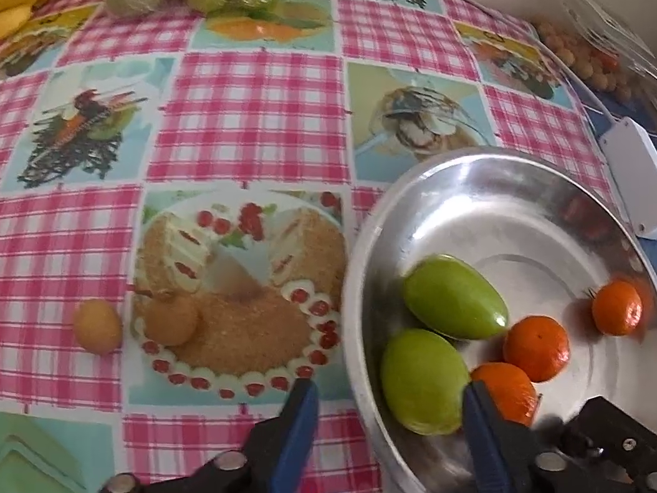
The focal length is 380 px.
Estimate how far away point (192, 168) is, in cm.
19.2
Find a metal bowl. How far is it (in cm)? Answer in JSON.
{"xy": [540, 238], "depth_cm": 24.5}
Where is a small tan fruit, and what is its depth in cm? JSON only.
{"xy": [97, 325], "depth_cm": 13.3}
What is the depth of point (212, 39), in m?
0.228
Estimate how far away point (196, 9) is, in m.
0.234
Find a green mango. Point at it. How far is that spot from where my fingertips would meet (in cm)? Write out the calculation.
Where the fingertips would meet: pixel (385, 386), depth ≈ 13.1 cm
Green mango: pixel (447, 294), depth ≈ 17.5 cm
Forward = object depth - fingertip depth = 17.5 - 13.1 = 4.4 cm
Right of the fingertips ≈ 2.8 cm
Down from the fingertips ≈ -3.1 cm
Distance = √(forward² + right² + down²) = √(4.4² + 2.8² + (-3.1)²) = 6.1 cm
